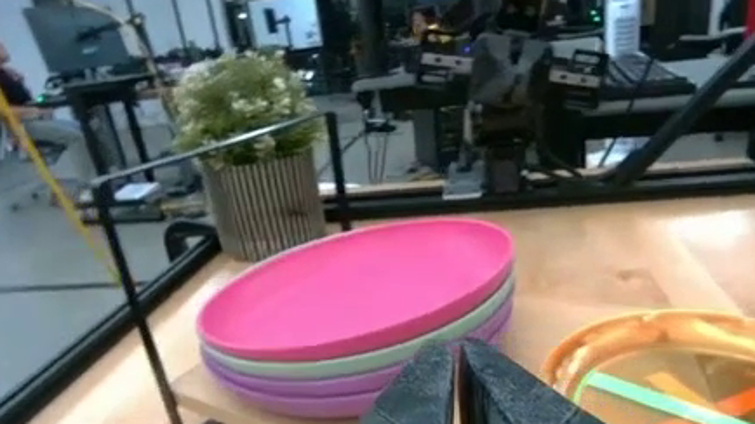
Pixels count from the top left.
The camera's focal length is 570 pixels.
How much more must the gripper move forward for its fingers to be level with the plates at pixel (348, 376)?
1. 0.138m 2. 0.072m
1
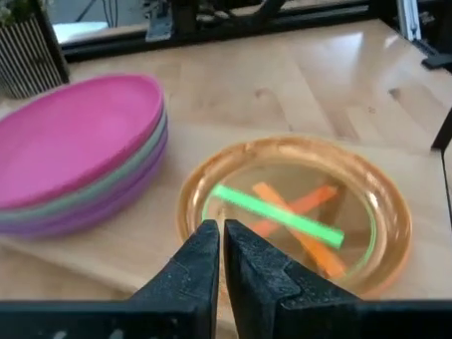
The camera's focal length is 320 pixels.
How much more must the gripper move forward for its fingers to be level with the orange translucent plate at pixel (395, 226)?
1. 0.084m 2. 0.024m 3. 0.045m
1
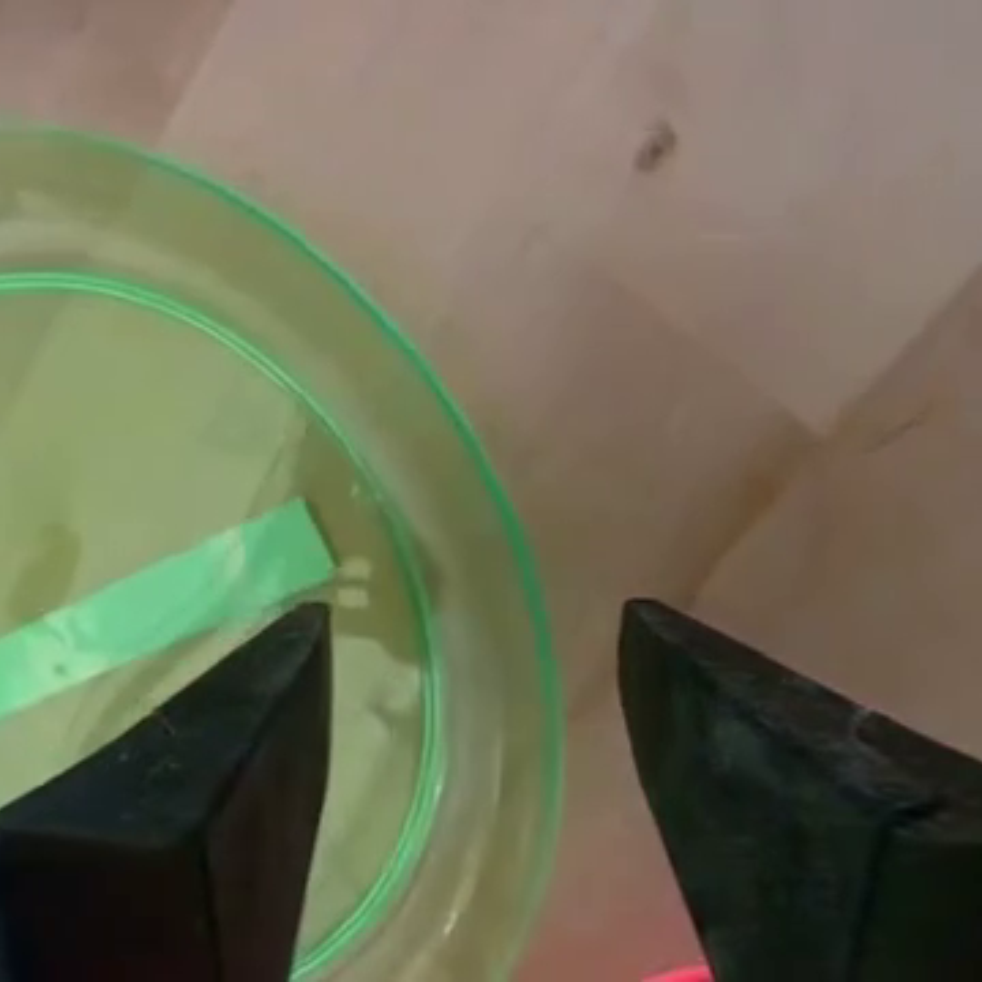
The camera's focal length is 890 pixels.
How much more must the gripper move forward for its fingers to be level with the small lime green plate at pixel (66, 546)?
0.024m
